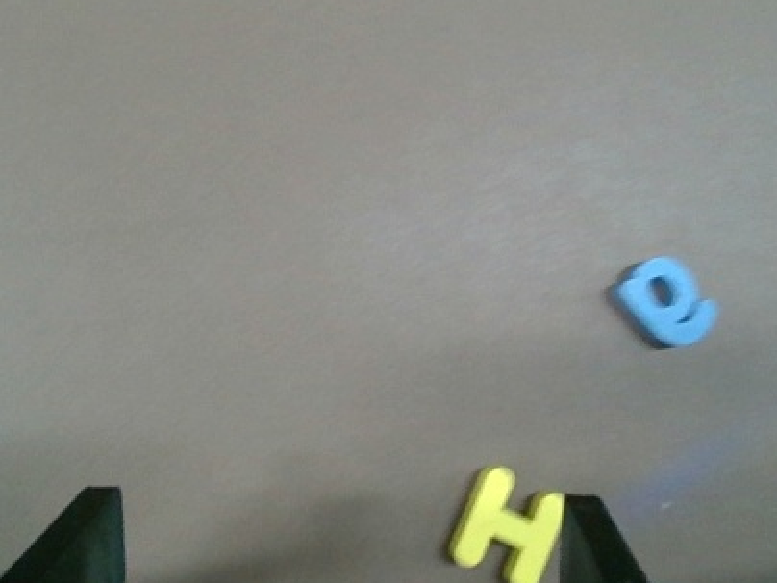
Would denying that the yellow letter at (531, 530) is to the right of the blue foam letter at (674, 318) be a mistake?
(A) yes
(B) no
B

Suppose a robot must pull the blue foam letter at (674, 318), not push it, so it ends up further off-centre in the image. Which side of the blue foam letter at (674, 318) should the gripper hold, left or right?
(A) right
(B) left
A

